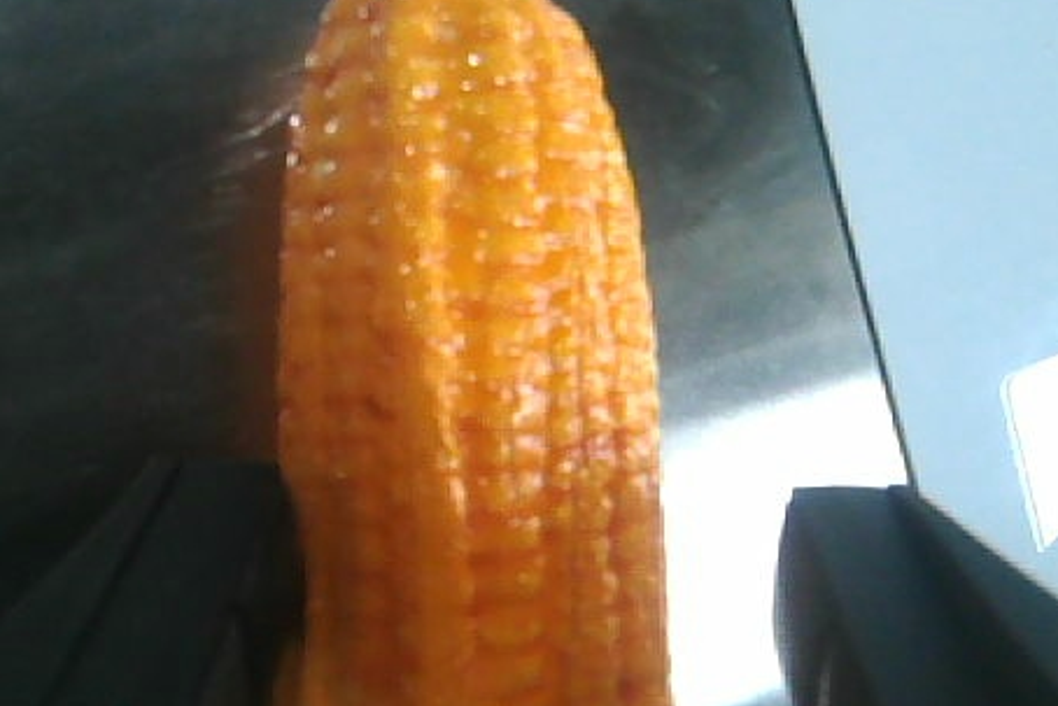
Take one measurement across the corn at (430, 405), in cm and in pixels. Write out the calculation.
True size ≈ 4.0 cm
Edges: (281, 410), (656, 399)
Apparent size = √((656 - 281)² + (410 - 399)²) = 375 px
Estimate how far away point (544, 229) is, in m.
0.120
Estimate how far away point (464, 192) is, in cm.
11.8
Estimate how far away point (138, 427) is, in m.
0.138
